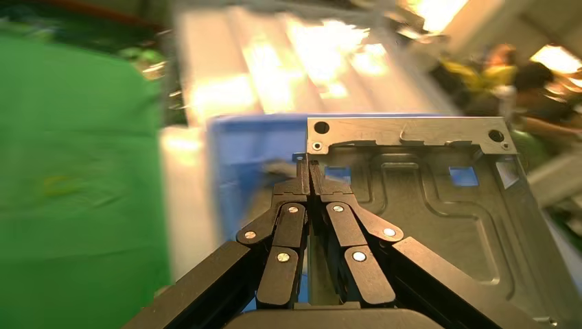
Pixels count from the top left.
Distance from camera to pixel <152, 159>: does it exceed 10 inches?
yes
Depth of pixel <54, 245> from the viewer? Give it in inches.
about 17.8 inches
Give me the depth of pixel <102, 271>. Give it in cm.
about 45.7 centimeters
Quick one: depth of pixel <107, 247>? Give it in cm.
about 48.1 centimeters
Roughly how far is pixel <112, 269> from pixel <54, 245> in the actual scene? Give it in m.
about 0.092 meters
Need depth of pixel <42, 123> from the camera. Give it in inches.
about 22.0 inches
